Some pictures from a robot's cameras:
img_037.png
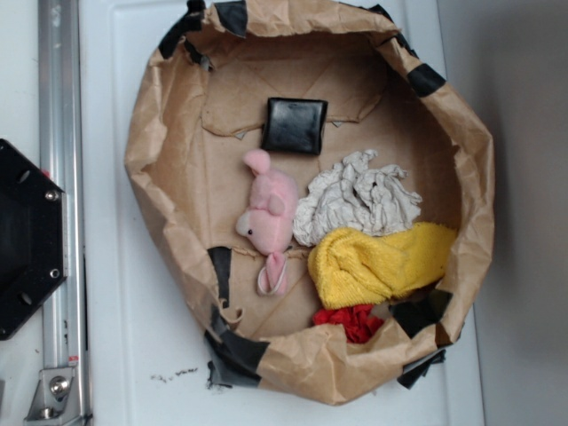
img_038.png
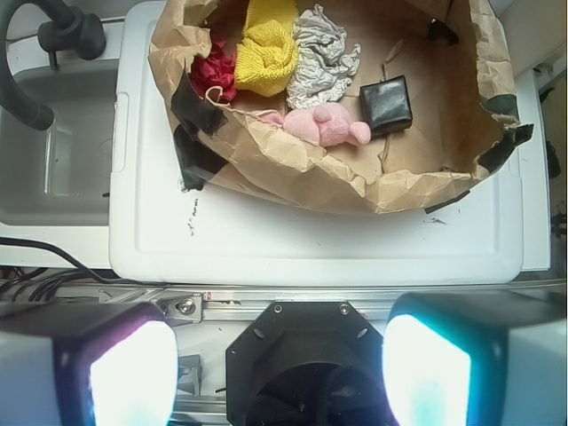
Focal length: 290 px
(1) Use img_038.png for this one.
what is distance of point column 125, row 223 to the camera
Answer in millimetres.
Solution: ~274 mm.
